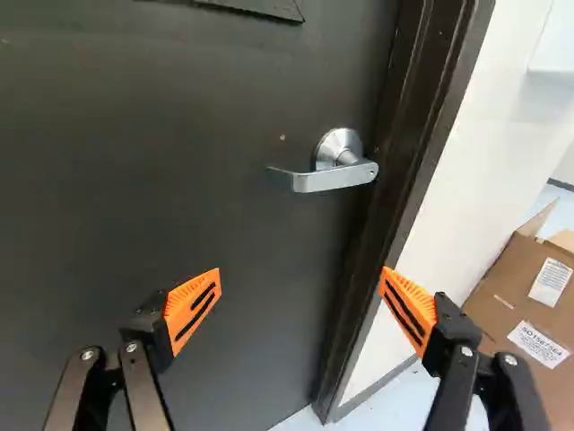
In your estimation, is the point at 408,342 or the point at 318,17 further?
the point at 408,342

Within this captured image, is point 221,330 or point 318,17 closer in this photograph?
point 318,17

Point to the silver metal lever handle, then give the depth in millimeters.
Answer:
[327, 180], 249 millimeters

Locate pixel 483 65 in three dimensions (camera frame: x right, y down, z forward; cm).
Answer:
(24.5, -20.8, 26.4)

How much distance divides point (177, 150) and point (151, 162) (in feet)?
0.094

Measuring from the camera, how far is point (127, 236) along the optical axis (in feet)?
0.796

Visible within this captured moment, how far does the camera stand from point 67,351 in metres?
0.269

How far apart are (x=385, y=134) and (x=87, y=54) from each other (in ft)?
1.101

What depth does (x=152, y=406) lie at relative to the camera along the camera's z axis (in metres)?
0.079

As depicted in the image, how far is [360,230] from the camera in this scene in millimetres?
399

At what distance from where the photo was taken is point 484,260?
0.692 meters

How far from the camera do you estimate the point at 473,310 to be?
83.9 centimetres

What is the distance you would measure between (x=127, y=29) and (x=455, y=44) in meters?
0.318

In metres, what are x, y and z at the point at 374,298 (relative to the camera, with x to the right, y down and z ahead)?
(0.163, 0.148, 0.430)

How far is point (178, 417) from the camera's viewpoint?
0.431 meters

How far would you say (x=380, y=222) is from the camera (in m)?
0.360

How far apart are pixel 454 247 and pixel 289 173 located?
48.3 cm

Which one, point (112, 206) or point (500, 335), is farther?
point (500, 335)
